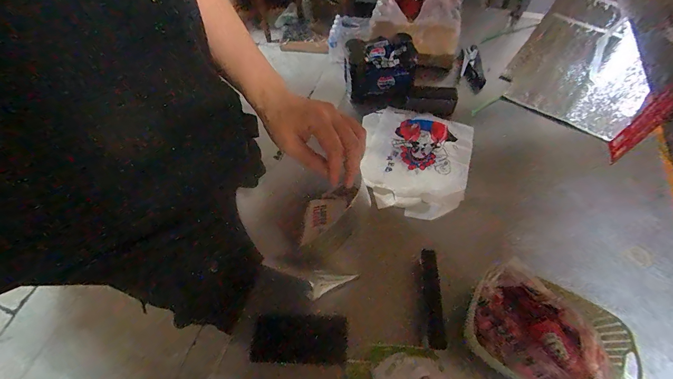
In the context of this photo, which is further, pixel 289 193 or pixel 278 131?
pixel 289 193

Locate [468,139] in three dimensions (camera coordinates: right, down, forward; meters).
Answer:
(0.328, -0.124, 0.759)

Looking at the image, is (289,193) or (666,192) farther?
(666,192)

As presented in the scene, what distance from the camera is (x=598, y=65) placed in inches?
32.51

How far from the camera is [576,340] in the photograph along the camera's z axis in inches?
16.49

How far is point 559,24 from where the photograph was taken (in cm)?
88.4

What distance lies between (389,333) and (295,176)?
12.35 inches

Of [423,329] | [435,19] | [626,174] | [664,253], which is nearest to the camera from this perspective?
[423,329]

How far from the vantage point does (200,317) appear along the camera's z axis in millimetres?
457

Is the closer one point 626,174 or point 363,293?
point 363,293

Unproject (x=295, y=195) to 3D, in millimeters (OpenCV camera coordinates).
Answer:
(-74, 10, 544)

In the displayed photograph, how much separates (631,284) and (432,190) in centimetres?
43.0

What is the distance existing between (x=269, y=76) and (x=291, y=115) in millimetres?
67

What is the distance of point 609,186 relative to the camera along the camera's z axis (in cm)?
71.7

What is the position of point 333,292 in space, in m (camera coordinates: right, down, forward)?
(-0.006, 0.187, 0.556)

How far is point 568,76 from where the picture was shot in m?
0.852

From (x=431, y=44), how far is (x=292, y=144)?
75.1 centimetres

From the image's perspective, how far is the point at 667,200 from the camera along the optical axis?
63.0 cm

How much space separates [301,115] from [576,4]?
0.960 m

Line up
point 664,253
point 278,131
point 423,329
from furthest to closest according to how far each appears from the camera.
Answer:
point 664,253 → point 423,329 → point 278,131

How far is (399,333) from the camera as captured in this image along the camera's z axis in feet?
1.684

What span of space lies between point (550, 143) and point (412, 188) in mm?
415

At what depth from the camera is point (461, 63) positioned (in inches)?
36.09
